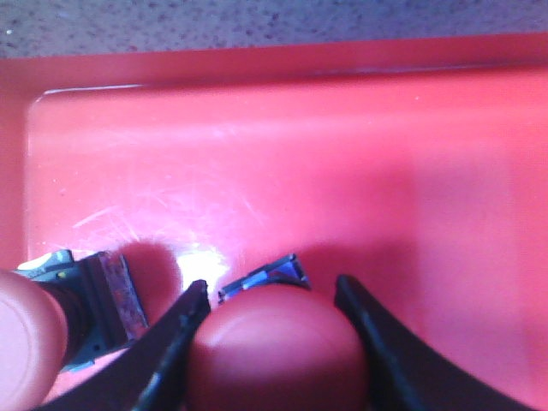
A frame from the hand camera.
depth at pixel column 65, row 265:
0.138 m
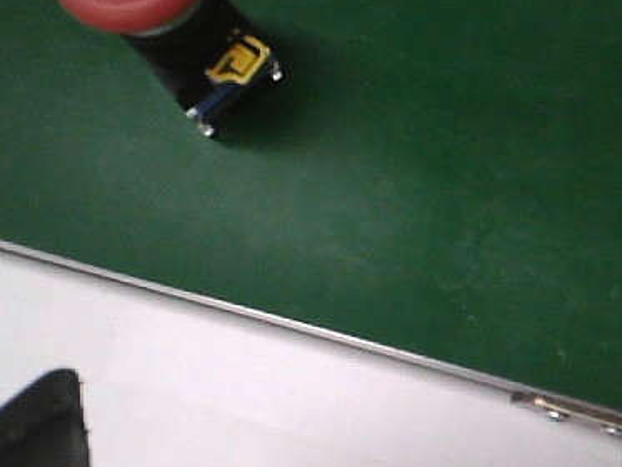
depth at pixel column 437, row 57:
0.244 m
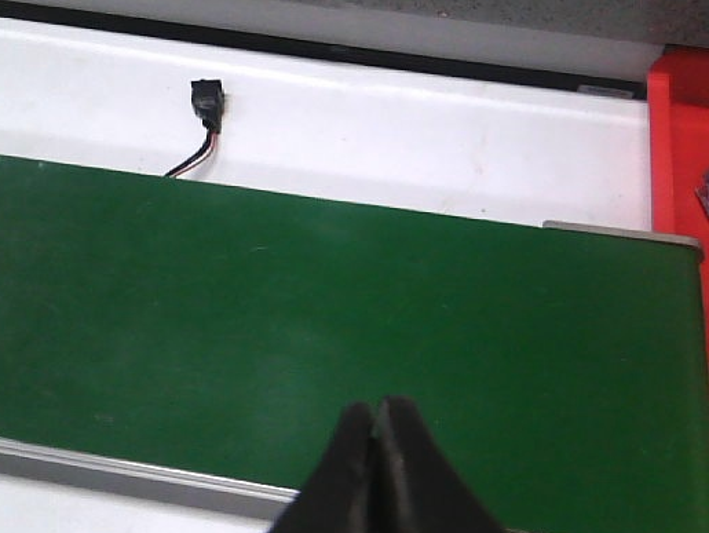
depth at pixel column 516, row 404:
0.292 m
